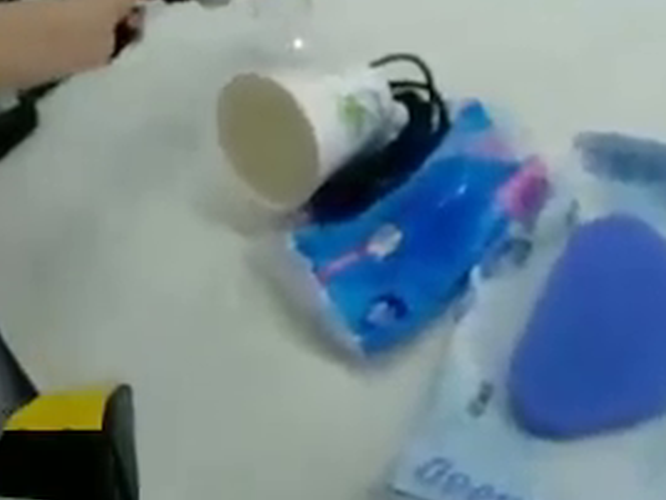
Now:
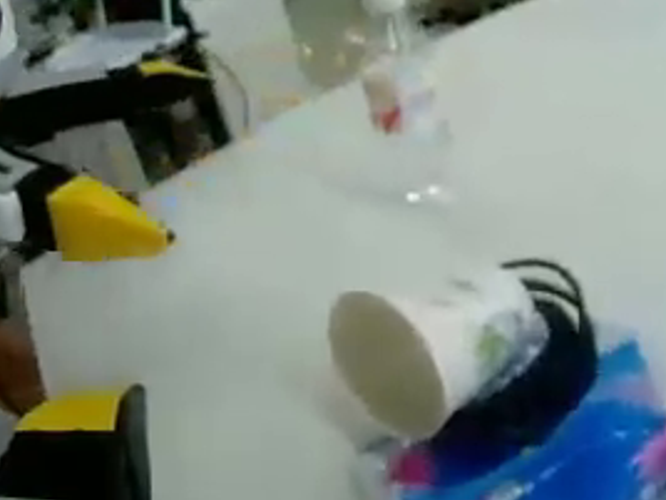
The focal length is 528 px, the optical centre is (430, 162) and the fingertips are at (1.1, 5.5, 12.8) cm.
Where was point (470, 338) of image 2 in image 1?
[338, 106]
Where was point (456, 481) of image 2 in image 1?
[338, 226]
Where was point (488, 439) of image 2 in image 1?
[360, 195]
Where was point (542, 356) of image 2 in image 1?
[403, 131]
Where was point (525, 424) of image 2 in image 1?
[390, 174]
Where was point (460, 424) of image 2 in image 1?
[335, 187]
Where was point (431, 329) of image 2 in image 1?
[305, 96]
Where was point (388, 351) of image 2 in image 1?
[269, 123]
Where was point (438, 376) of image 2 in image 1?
[314, 138]
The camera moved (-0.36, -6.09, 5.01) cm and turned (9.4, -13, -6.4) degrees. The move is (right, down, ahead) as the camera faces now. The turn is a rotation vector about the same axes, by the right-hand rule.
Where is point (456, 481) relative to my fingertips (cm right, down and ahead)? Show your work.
Match in image 1: (338, 226)
Lens distortion: too large to triangulate
Depth by eye ≈ 18.2 cm
Right of the camera ≈ 1.0 cm
Down from the camera ≈ 12.7 cm
From the fingertips = (right, down, depth) − fingertips = (1.0, 12.7, 18.2) − (1.1, 5.5, 12.8) = (-0.1, 7.2, 5.4) cm
Between the fingers? no
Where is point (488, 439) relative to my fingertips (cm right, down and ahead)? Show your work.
Match in image 1: (360, 195)
Lens distortion: too large to triangulate
Depth by eye ≈ 20.3 cm
Right of the camera ≈ 2.5 cm
Down from the camera ≈ 11.9 cm
From the fingertips = (right, down, depth) − fingertips = (2.5, 11.9, 20.3) − (1.1, 5.5, 12.8) = (1.4, 6.4, 7.5) cm
Between the fingers? no
